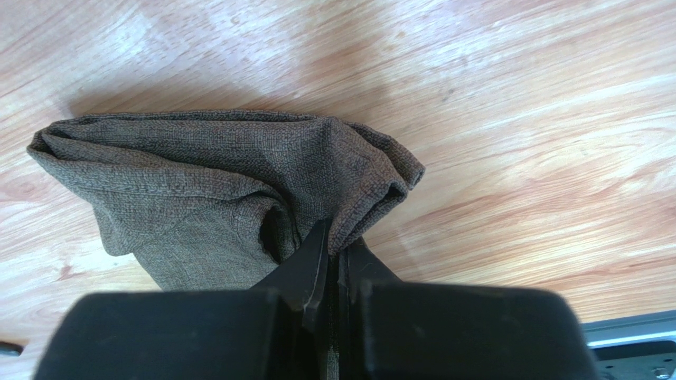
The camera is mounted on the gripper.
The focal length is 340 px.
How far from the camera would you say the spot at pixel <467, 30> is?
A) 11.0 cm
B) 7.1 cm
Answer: A) 11.0 cm
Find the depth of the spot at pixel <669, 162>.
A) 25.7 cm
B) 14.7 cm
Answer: B) 14.7 cm
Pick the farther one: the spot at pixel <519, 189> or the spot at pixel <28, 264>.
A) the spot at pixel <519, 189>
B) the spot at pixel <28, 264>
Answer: B) the spot at pixel <28, 264>
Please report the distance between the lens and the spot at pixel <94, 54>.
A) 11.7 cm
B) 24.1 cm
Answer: A) 11.7 cm
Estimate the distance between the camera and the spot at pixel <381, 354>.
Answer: 3.1 cm
